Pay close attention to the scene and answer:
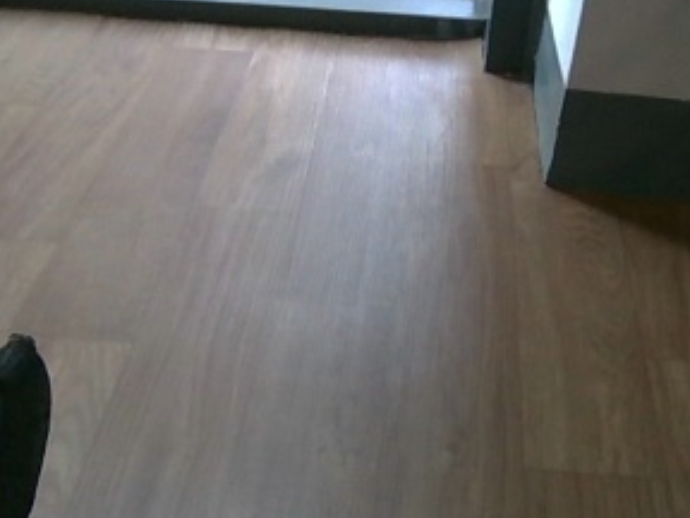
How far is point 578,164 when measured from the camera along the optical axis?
0.976 m

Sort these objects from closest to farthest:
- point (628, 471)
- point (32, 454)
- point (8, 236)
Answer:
point (32, 454) → point (628, 471) → point (8, 236)

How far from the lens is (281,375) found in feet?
2.587

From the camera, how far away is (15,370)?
0.298ft

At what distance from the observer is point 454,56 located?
1.240 metres

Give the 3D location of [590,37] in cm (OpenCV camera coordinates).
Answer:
(22.7, -20.5, 86.9)

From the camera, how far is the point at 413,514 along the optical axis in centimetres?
69.3

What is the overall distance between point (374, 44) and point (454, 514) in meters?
0.736

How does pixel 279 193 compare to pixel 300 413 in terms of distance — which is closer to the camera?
pixel 300 413

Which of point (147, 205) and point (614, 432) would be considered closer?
point (614, 432)

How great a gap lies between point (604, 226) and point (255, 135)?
39.9cm

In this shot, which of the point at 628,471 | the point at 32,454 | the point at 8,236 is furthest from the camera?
the point at 8,236

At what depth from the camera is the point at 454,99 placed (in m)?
1.150

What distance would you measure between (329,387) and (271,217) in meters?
0.234

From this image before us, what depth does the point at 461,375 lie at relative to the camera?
78.8cm

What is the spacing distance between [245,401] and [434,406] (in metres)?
0.149

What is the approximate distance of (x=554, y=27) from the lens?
1.023 m

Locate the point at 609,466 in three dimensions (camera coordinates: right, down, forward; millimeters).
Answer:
(195, 152, 722)

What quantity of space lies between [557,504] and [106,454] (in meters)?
0.331

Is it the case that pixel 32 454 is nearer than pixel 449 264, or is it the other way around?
pixel 32 454

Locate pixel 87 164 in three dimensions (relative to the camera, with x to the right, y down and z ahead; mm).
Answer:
(-278, -103, 1027)

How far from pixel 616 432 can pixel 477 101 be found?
51.6cm

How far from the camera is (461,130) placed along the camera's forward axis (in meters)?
1.088
